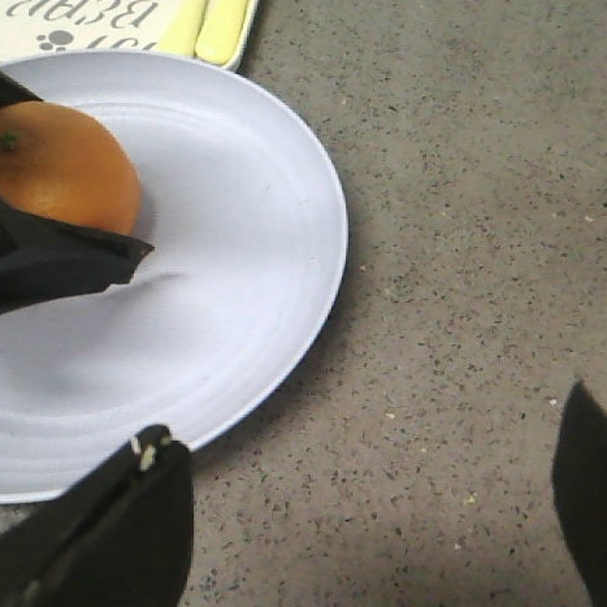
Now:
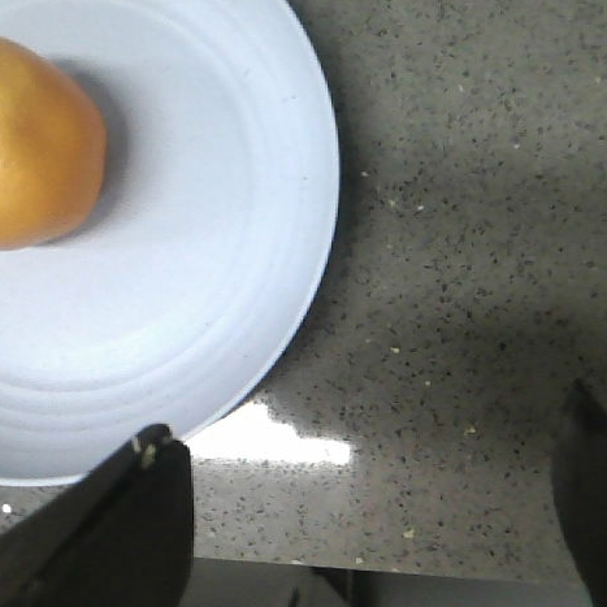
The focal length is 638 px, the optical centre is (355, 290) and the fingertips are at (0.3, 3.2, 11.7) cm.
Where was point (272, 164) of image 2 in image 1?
[283, 250]
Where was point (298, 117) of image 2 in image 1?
[309, 214]
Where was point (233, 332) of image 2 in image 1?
[231, 382]
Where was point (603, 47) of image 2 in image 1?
[555, 195]
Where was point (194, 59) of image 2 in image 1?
[224, 177]
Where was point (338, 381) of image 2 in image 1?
[332, 445]
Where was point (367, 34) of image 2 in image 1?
[366, 176]
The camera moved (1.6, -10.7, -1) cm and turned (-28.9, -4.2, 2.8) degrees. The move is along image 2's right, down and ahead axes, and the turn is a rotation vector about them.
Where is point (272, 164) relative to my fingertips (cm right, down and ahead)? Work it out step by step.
In image 1: (283, 250)
Lens distortion: small
With the camera's turn undone = (283, 250) rotated by (28.9, 4.2, -2.8) degrees = (311, -111)
Shift in y = -111 - 164 = -275 px
Pixels from centre = -111 - 290 = -401 px
Depth = (focal length * move down - pixels from centre * move ahead) / shift = (638 * (-10.7) - (-401) * (-1)) / (-275) = (-6826.6 - 401) / (-275) = -7227.6 / (-275) = 26.3 cm
Right of the camera = (x - centre x) * depth / focal length = (272 - 355) * 26.3 / 638 = -3.4 cm
Down from the camera = (y - centre y) * depth / focal length = (164 - 290) * 26.3 / 638 = -5.2 cm
Offset = (right, down, depth) - fingertips = (-3.4, -5.2, 26.3) - (0.3, 3.2, 11.7) = (-3.7, -8.4, 14.6) cm
Between the fingers? no
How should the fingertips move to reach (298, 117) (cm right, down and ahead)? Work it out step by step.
In image 1: (309, 214)
Lens distortion: small
With the camera's turn undone = (309, 214) rotated by (28.9, 4.2, -2.8) degrees = (338, -165)
Shift in y = -165 - 117 = -282 px
Pixels from centre = -165 - 290 = -455 px
Depth = (focal length * move down - pixels from centre * move ahead) / shift = (638 * (-10.7) - (-455) * (-1)) / (-282) = (-6826.6 - 455) / (-282) = -7281.6 / (-282) = 25.8 cm
Right of the camera = (x - centre x) * depth / focal length = (298 - 355) * 25.8 / 638 = -2.3 cm
Down from the camera = (y - centre y) * depth / focal length = (117 - 290) * 25.8 / 638 = -7.0 cm
Offset = (right, down, depth) - fingertips = (-2.3, -7.0, 25.8) - (0.3, 3.2, 11.7) = (-2.6, -10.2, 14.1) cm
Between the fingers? no
